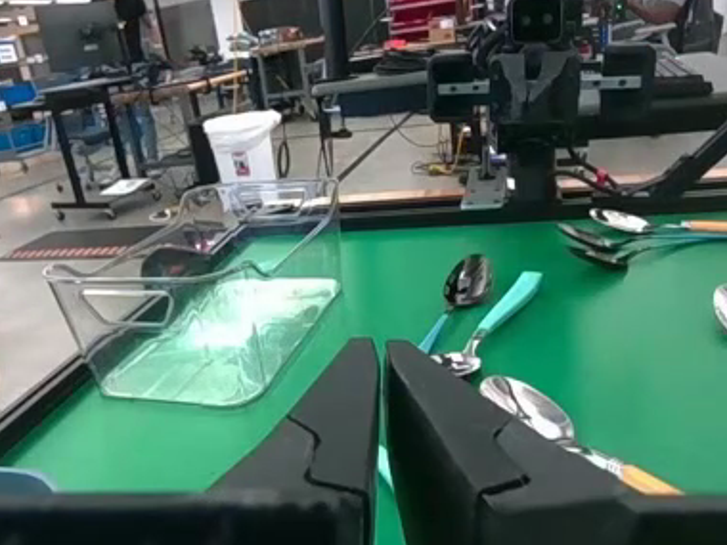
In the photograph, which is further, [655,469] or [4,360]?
[4,360]

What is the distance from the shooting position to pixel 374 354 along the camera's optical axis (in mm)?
98

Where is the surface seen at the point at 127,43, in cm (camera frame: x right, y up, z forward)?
(-166.7, 161.8, 420.4)

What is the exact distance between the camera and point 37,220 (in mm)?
4592

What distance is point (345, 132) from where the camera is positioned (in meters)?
1.21

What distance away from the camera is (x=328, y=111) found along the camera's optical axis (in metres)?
1.20

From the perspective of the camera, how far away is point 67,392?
48.0cm

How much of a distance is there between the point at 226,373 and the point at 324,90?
811mm

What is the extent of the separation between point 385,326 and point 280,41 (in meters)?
4.70

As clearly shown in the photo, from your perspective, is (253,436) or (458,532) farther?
(253,436)

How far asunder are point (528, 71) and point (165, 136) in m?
4.81

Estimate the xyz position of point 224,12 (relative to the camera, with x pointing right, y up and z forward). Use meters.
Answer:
(-1.136, 2.124, 4.920)

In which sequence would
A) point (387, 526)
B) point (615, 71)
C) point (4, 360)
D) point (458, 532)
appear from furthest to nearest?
point (4, 360) → point (615, 71) → point (387, 526) → point (458, 532)

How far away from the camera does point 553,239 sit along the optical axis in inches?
26.16

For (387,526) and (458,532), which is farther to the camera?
(387,526)

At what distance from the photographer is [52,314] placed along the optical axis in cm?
291.4

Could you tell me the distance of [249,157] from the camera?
12.540ft

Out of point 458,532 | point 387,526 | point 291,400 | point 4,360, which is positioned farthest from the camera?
point 4,360

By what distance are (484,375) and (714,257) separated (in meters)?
0.28

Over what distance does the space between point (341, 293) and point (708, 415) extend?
330 mm

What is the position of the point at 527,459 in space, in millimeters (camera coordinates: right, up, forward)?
(17, -19, 66)

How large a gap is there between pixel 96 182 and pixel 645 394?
4.93 m

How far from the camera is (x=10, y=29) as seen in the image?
15.519ft
